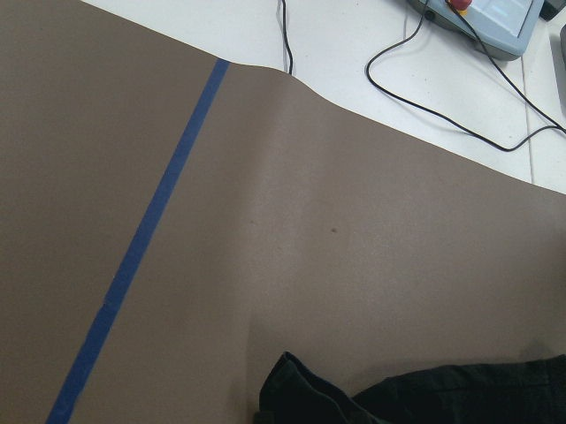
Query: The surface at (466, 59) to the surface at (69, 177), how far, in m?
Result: About 0.580 m, straight-line.
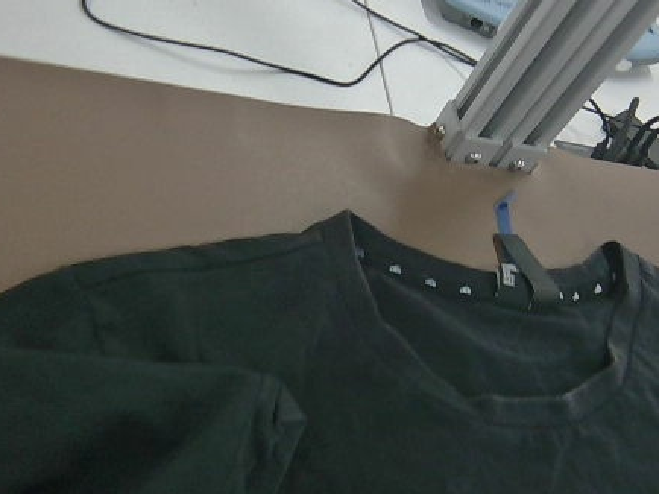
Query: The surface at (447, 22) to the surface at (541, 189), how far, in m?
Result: About 0.235 m, straight-line.
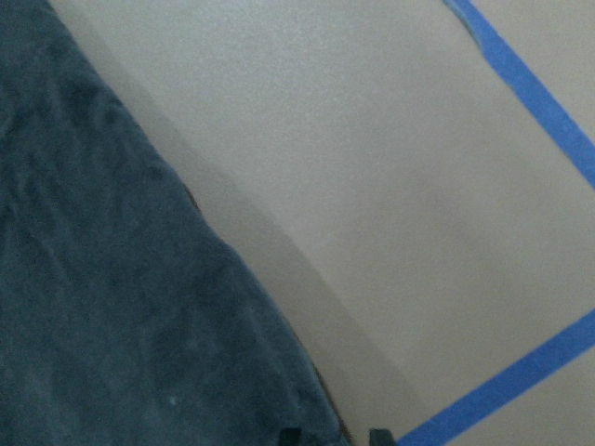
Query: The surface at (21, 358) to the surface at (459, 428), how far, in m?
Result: About 0.170 m, straight-line.
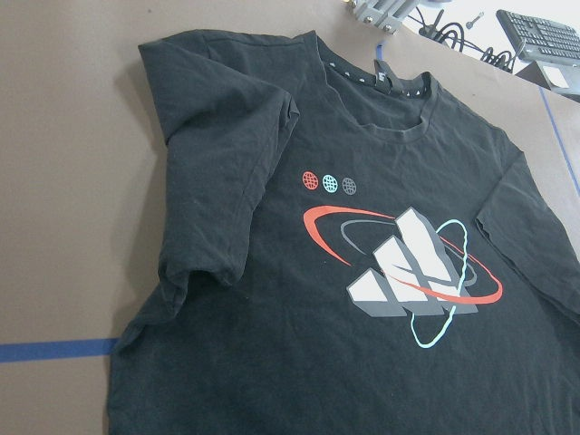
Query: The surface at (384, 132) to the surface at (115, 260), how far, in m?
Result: About 0.313 m, straight-line.
